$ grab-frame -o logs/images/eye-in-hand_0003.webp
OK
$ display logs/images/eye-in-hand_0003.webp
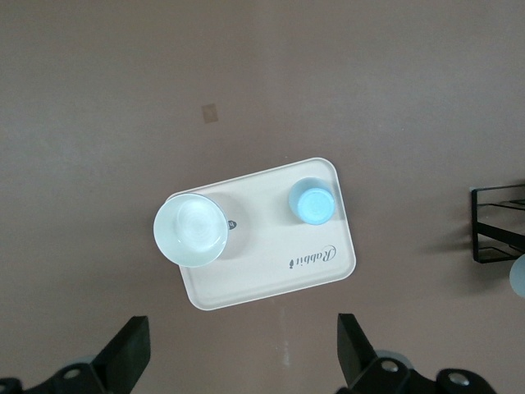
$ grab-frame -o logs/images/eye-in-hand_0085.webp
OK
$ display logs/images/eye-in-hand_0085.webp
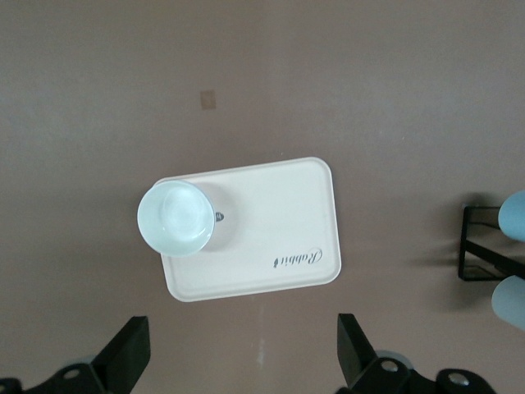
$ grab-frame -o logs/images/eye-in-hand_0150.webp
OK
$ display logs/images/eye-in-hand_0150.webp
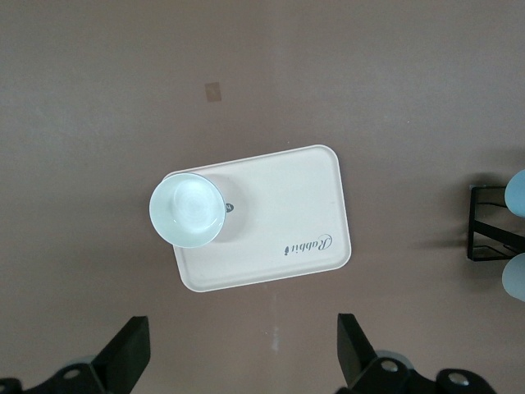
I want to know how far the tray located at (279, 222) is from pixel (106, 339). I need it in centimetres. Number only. 39.9
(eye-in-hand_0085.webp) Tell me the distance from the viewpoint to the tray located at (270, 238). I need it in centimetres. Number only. 54.7
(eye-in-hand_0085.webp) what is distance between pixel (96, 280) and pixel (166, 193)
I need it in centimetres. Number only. 21.7
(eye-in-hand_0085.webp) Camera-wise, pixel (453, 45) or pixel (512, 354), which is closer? pixel (453, 45)
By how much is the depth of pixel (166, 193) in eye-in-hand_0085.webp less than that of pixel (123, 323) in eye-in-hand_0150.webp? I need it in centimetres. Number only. 7.9
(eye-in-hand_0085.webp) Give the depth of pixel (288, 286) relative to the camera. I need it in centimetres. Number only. 56.0
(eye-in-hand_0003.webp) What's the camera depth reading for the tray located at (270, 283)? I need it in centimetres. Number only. 57.0
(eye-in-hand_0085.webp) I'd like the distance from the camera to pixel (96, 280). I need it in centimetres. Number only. 56.5
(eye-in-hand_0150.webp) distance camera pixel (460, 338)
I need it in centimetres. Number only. 58.9
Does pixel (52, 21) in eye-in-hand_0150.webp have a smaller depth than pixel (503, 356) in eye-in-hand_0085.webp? Yes
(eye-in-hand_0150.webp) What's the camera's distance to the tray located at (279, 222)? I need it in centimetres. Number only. 55.3
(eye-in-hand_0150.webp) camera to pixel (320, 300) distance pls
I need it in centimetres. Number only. 57.9
